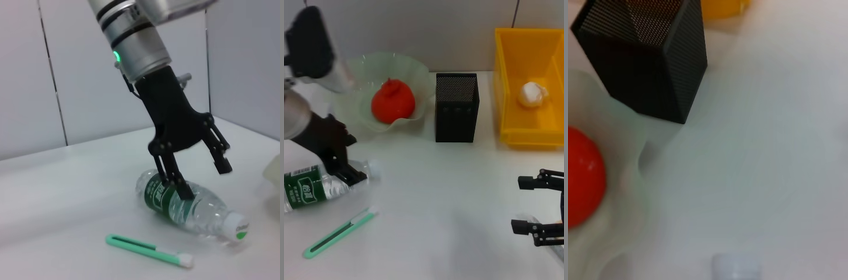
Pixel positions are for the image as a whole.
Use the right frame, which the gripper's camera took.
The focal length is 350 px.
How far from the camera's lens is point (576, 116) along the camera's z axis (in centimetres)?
30.2

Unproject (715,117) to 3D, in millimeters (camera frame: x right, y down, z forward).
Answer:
(7, -21, 326)

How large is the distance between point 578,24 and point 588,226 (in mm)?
158

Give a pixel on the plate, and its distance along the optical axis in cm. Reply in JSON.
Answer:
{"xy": [619, 192], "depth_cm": 28.0}

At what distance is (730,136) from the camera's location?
0.317 metres

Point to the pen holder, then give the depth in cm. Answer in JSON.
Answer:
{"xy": [648, 59], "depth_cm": 24.3}

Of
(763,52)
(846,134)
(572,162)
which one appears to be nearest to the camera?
(572,162)

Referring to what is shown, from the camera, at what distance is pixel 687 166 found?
30.7 cm

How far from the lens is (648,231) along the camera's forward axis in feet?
0.939

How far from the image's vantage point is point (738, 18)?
1.231 feet

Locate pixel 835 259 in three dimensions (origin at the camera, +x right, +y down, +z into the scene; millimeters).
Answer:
(93, 87, 268)

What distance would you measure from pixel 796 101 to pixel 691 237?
15.2cm

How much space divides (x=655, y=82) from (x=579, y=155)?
0.082 meters

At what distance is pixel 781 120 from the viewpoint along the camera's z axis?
319 mm

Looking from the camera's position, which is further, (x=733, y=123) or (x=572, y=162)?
(x=733, y=123)

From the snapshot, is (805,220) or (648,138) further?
(648,138)

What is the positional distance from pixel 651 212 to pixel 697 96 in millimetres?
117

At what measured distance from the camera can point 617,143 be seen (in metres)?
0.282

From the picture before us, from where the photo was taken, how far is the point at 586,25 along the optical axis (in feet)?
0.820
